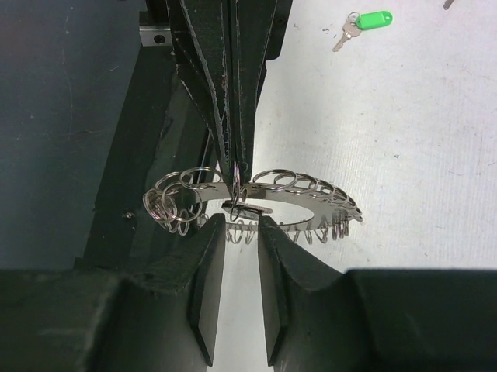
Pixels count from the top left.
Operator: Would an arrow drawn from the gripper pointing away from the green key at (368, 21) aim to the right or left?
Robot: left
Operator: For a grab at the centre of this view, which way should the robot correct to get the green key at (368, 21), left or right?
Robot: right
Operator: To approach the small key at (351, 31) from its side facing away from the gripper, should you come in from the left or right, in the camera's view?
Robot: right
Operator: If the photo were mistakenly rotated 180 degrees and then flipped left-to-right, which side of centre would the small key at (351, 31) be on, right or left?
Robot: right
